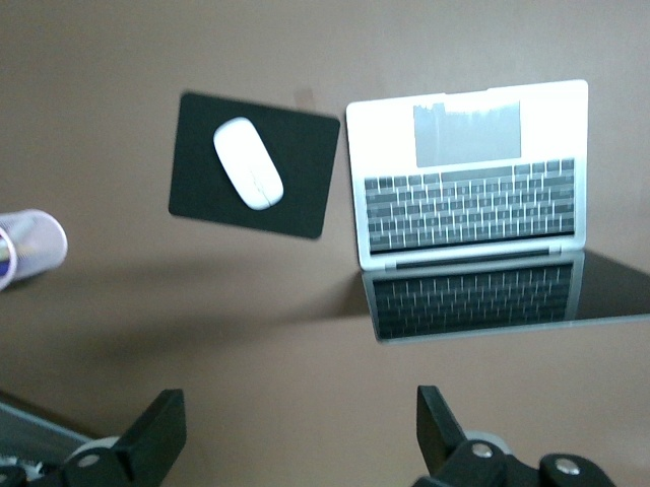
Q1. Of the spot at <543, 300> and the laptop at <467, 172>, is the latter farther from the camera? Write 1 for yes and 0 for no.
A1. 1

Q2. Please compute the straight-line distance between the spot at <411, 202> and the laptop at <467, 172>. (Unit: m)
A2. 0.081 m

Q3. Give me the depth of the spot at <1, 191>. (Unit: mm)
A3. 519 mm

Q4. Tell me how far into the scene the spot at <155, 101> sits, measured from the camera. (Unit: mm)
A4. 498 mm

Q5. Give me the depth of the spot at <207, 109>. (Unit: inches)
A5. 19.7 in

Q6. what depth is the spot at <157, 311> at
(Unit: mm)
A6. 546 mm

